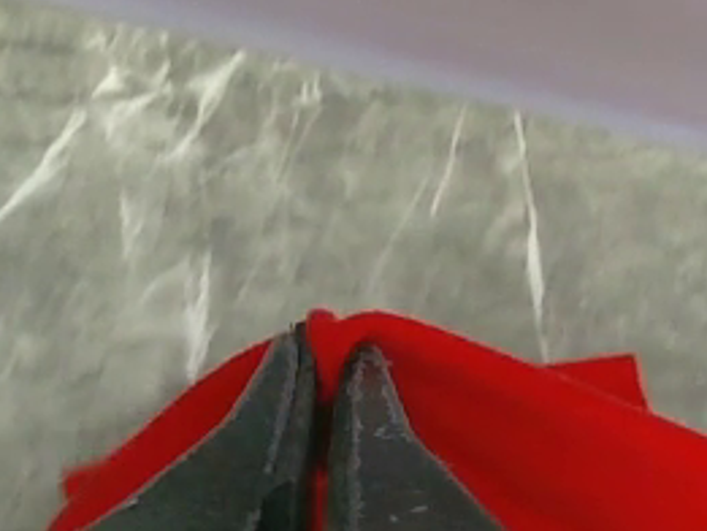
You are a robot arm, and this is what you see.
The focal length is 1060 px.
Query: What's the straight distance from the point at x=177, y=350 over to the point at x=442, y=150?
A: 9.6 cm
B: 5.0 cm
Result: A
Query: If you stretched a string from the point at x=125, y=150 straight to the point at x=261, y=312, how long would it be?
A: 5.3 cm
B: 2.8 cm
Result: A
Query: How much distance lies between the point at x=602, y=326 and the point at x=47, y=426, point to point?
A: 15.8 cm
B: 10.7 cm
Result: A
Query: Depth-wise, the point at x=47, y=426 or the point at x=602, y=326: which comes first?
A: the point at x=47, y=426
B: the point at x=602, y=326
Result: A
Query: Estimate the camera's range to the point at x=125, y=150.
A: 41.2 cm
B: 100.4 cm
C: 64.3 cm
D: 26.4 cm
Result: D
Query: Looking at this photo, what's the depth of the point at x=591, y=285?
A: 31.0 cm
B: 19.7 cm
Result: A
